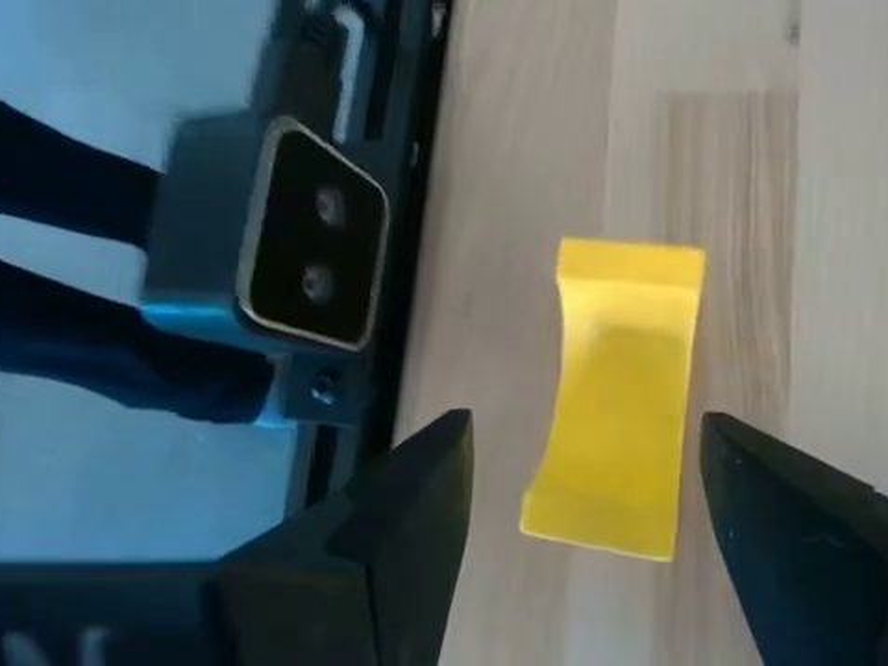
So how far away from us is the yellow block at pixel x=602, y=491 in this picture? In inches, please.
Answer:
4.6
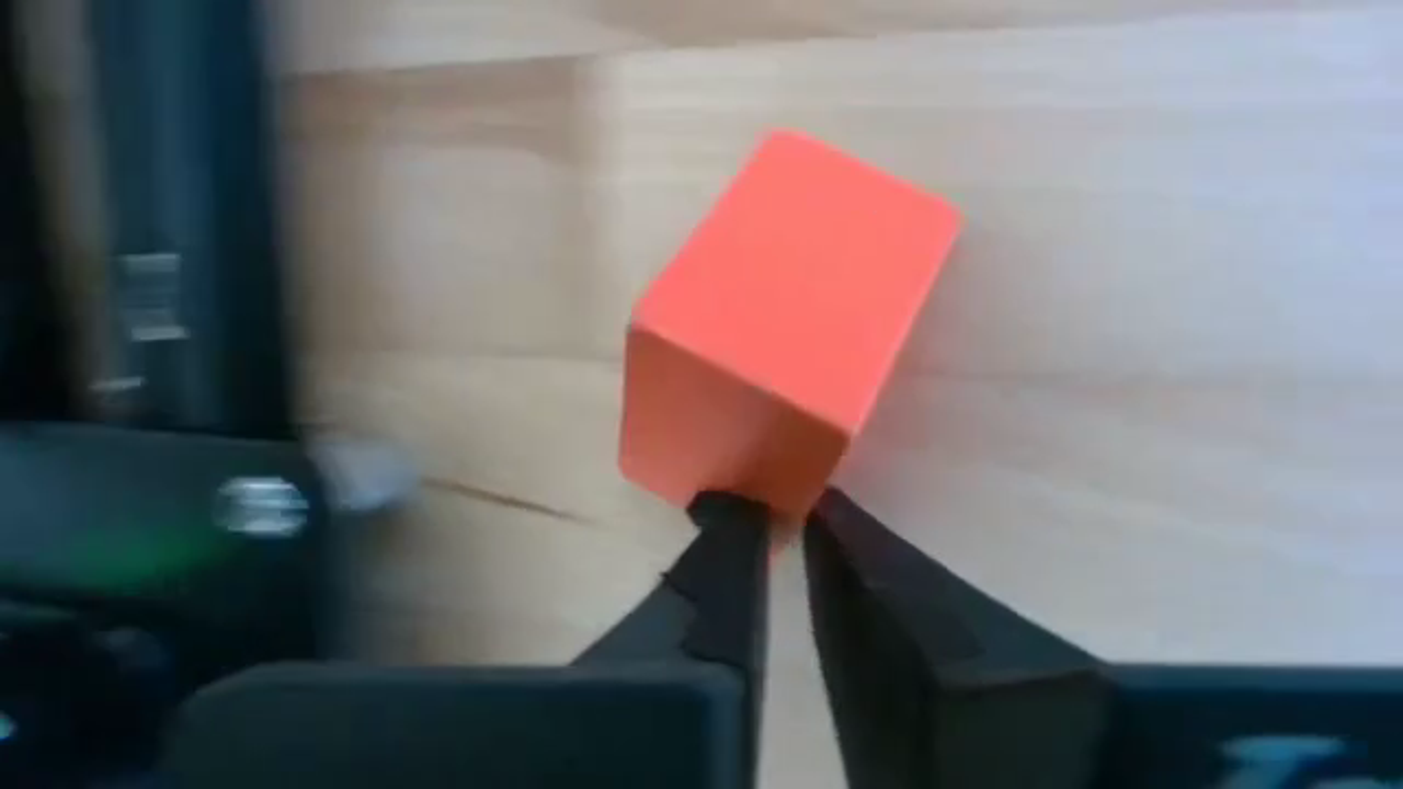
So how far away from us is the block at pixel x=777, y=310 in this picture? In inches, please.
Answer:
3.3
